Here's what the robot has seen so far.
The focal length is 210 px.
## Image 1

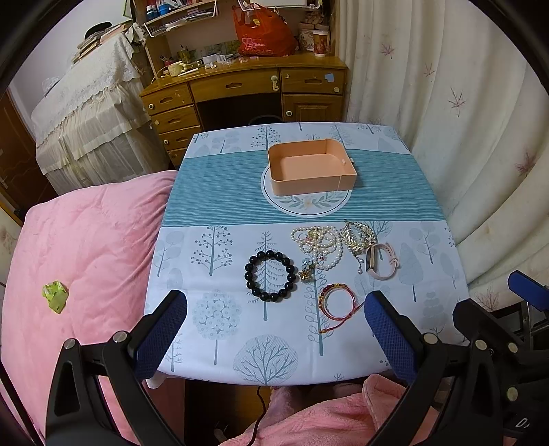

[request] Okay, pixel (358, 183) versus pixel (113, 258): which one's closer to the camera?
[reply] pixel (358, 183)
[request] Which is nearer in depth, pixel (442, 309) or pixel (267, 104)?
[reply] Pixel (442, 309) sits closer.
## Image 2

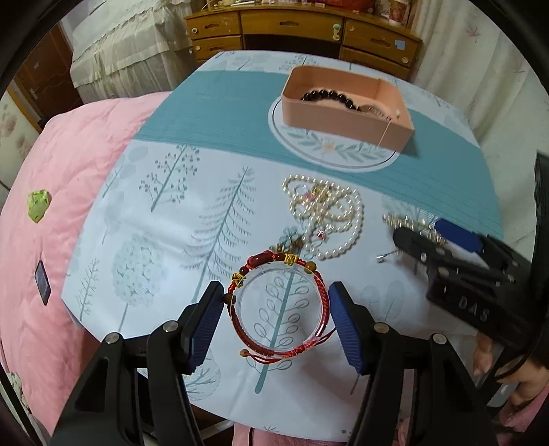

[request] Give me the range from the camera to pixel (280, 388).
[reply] It's about 157 mm away.
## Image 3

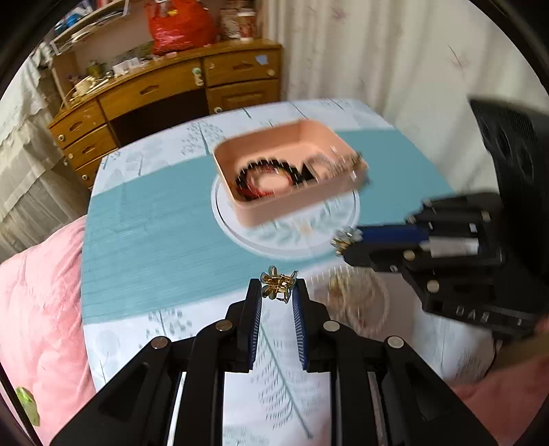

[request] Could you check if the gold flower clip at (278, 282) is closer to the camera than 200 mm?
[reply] Yes.
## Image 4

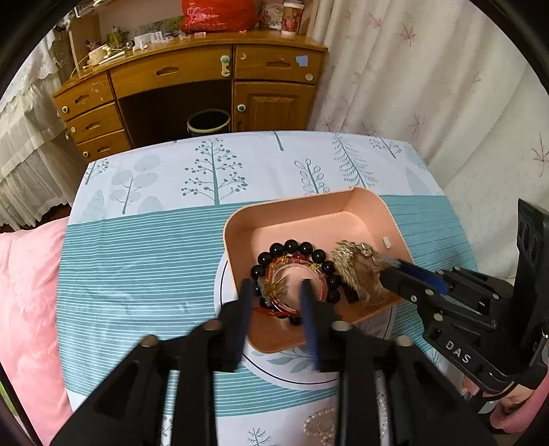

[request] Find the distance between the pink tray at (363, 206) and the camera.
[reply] Around 234 mm.
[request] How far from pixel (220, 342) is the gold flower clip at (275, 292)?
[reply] Around 119 mm, point to point.
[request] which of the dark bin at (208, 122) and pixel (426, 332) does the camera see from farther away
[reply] The dark bin at (208, 122) is deeper.
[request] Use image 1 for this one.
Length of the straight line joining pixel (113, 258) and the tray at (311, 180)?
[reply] Roughly 640 mm in a straight line.
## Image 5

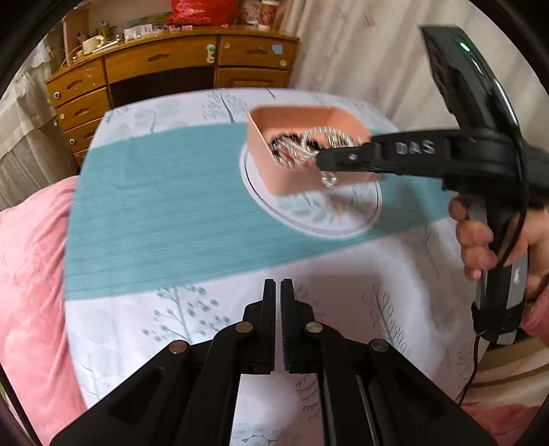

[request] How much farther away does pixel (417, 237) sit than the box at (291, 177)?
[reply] That's about 54 mm.
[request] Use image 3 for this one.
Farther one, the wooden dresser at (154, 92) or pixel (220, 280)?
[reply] The wooden dresser at (154, 92) is the more distant one.
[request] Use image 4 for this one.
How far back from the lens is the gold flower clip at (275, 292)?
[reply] It's about 189 mm away.
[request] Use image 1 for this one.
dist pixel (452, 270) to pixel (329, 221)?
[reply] Estimated: 292 mm.
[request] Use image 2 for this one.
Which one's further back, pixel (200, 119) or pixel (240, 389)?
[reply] Pixel (200, 119) is further away.
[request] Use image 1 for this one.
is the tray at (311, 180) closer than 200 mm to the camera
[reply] No.
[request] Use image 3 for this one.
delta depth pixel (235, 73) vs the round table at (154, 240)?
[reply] Around 475 mm, I think.
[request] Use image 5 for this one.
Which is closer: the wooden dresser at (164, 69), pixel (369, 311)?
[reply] Should be pixel (369, 311).
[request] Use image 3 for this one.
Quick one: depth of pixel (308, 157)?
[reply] It's 315 mm away.
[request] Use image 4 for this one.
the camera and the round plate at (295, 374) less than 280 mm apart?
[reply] Yes.
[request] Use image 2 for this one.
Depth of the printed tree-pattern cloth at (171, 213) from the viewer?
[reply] 226 mm from the camera.
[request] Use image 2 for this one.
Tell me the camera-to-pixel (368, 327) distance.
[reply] Roughly 73 mm.
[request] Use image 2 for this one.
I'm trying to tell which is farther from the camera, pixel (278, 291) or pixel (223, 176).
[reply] I'd go with pixel (223, 176).
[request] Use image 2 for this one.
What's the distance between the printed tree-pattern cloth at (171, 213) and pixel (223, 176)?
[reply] Around 76 mm.
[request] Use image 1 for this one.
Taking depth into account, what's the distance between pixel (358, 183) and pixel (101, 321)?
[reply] roughly 807 mm
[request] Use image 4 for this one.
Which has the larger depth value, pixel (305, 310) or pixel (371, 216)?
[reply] Pixel (371, 216) is farther.
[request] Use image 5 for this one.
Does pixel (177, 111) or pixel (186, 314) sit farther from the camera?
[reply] Pixel (177, 111) is further.
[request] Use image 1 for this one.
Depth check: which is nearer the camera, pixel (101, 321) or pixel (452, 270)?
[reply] That's pixel (452, 270).
